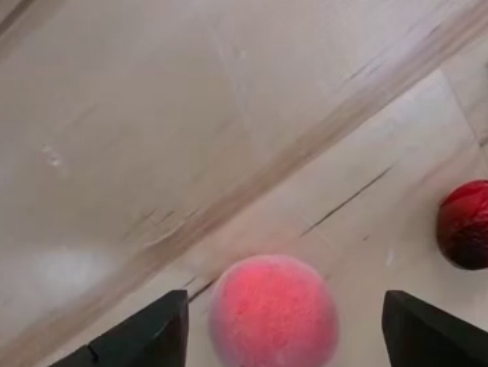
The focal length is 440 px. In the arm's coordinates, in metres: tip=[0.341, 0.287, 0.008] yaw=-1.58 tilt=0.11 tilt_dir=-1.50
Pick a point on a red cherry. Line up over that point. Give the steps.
Red cherry: at (484, 223)
Where the gripper would land: (295, 313)
Offset right in the picture ≈ 0.049 m
Offset up in the picture ≈ 0.020 m
Picture right, in the arm's axes = (cos(yaw), sin(yaw)) = (cos(-1.58), sin(-1.58)) = (-0.009, -1.000)
Picture up, in the arm's axes = (-sin(yaw), cos(yaw)) = (1.000, -0.009)
Move = offset right * picture right + offset up * picture up = 0.049 * (-0.009, -1.000) + 0.020 * (1.000, -0.009) = (0.020, -0.049) m
Target = tip + move = (0.341, 0.287) + (0.020, -0.049) = (0.361, 0.238) m
Distance to move = sqrt(0.020^2 + (-0.049)^2) = 0.053 m
Already lined up (within 0.02 m)? 0.053 >= 0.02, so no
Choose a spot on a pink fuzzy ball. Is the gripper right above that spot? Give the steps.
Pink fuzzy ball: at (274, 321)
Where the gripper would land: (295, 313)
Offset right in the picture ≈ -0.007 m
Offset up in the picture ≈ 0.003 m
Picture right, in the arm's axes = (cos(yaw), sin(yaw)) = (cos(-1.58), sin(-1.58)) = (-0.009, -1.000)
Picture up, in the arm's axes = (-sin(yaw), cos(yaw)) = (1.000, -0.009)
Move = offset right * picture right + offset up * picture up = -0.007 * (-0.009, -1.000) + 0.003 * (1.000, -0.009) = (0.003, 0.007) m
Target = tip + move = (0.341, 0.287) + (0.003, 0.007) = (0.344, 0.294) m
Distance to move = sqrt(0.003^2 + 0.007^2) = 0.008 m
Lined up (within 0.02 m)? 0.008 < 0.02, so yes
